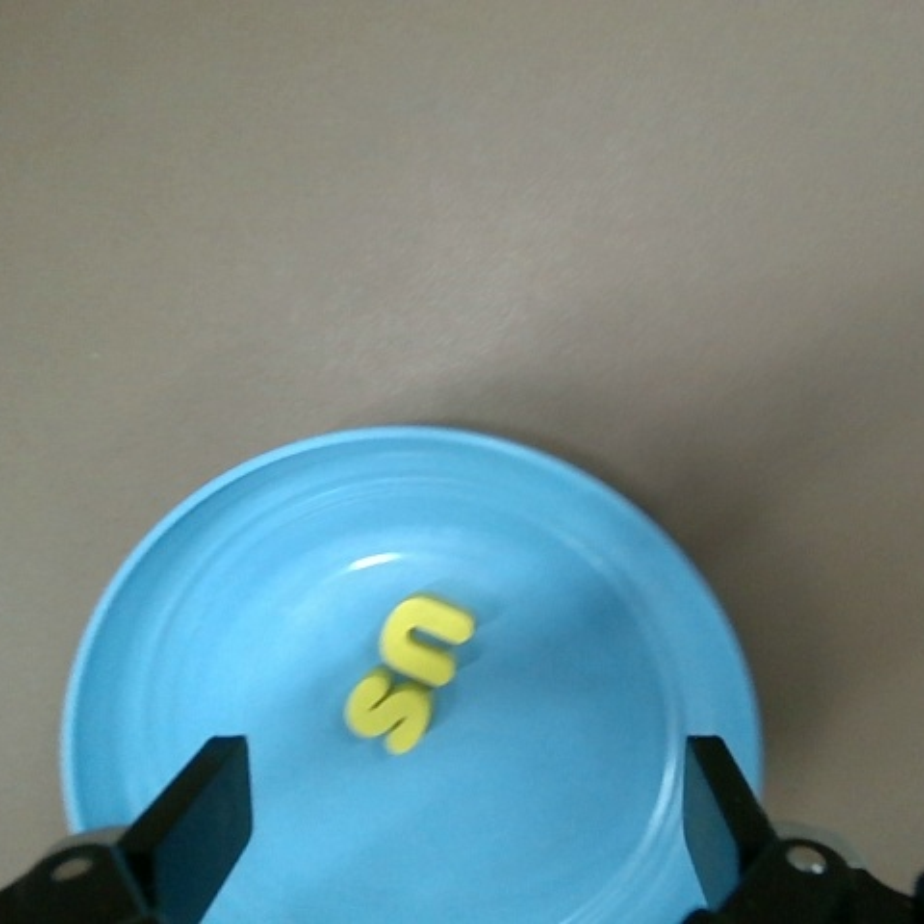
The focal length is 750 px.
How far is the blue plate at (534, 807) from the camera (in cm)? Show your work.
Physical size ≈ 18.6 cm
Edges: (74, 675), (747, 675)
Size in pixels = 747 − 74 = 673 px
Distance from the camera = focal length × physical size ÷ size in pixels = 750 × 18.6 ÷ 673 = 20.7 cm
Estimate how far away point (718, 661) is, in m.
0.206
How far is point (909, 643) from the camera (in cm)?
22.6
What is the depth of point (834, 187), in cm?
21.2
